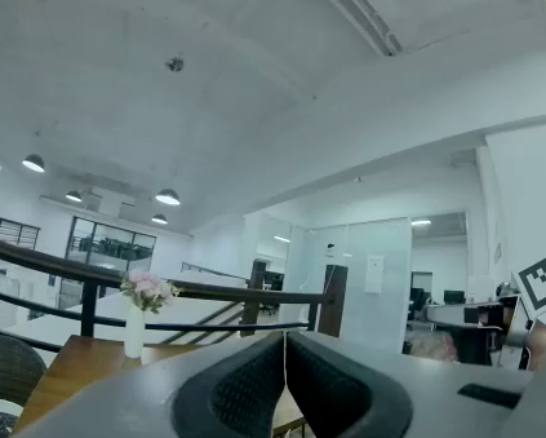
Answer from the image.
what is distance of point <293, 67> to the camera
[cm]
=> 209.3 cm
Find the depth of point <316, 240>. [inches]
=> 169.4 in
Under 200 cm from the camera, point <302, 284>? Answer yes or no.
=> no
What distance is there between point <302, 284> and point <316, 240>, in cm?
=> 105.1 cm
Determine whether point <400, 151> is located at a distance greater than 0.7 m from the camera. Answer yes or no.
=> yes
